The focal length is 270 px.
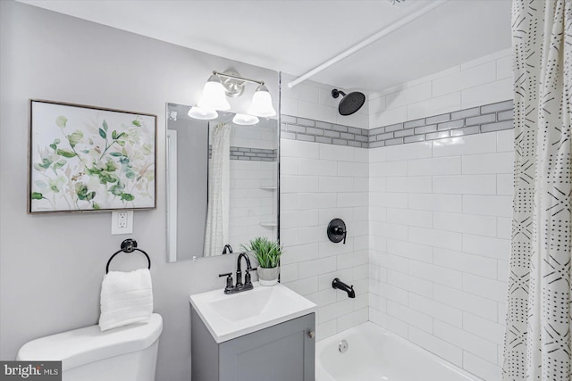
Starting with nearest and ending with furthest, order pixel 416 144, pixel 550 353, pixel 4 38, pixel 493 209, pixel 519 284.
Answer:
pixel 550 353 < pixel 519 284 < pixel 4 38 < pixel 493 209 < pixel 416 144

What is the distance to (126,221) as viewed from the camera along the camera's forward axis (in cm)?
135

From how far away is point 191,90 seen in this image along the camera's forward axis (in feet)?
5.04

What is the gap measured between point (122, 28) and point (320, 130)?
4.31 ft

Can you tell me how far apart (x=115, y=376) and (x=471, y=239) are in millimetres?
1995

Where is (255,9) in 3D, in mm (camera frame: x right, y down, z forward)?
(-138, -812, 1202)

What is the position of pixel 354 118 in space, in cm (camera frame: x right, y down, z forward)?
(56, -59, 221)

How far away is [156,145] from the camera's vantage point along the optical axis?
1.42 metres

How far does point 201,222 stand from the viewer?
1561 millimetres

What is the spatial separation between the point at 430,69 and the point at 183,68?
1.57m

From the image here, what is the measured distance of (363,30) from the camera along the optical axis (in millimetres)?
1374

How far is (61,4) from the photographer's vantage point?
1165 millimetres

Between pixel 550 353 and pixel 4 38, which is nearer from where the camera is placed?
pixel 550 353

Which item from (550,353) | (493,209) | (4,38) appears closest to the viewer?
(550,353)

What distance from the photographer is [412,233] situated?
1.98 metres

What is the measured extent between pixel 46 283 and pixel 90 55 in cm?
107

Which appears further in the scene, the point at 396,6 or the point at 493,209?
the point at 493,209

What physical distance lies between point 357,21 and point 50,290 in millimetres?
1886

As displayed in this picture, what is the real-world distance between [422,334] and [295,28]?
7.01 ft

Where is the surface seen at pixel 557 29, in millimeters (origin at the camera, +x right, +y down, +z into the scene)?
(576, -342, 571)

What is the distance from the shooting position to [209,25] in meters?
1.32

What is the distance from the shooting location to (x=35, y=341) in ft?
3.75

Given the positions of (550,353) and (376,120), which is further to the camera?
(376,120)
